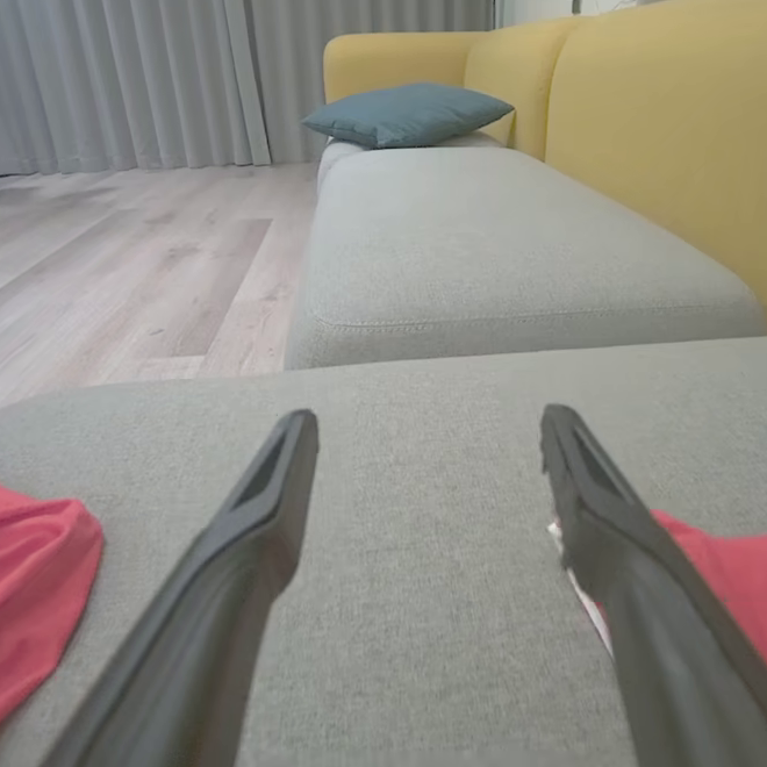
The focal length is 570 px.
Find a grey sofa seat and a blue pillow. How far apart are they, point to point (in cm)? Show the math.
Grey sofa seat: pixel (434, 657), depth ≈ 21.6 cm
Blue pillow: pixel (418, 114), depth ≈ 159.7 cm
Offset in the image plane ≈ 84.8 cm
Depth offset = 159.7 - 21.6 = 138.1 cm
Total distance = √(offset in the image plane² + depth offset²) = √(84.8² + 138.1²) = 162.1 cm
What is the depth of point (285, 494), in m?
0.083
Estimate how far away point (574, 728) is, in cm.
19.3
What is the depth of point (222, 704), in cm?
6.3
